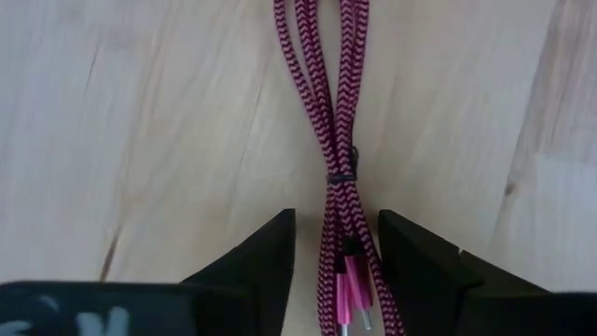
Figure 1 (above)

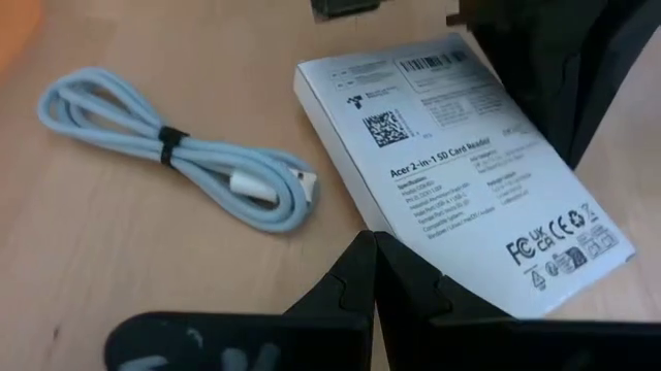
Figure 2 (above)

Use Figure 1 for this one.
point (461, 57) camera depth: 10.7 centimeters
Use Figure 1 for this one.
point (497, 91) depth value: 10.6 centimeters
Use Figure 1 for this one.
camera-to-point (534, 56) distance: 10.5 centimeters
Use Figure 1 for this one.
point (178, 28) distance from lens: 11.5 centimeters
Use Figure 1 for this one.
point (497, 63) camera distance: 10.6 centimeters
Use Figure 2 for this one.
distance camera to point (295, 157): 12.9 centimeters
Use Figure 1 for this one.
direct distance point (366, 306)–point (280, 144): 6.3 centimeters
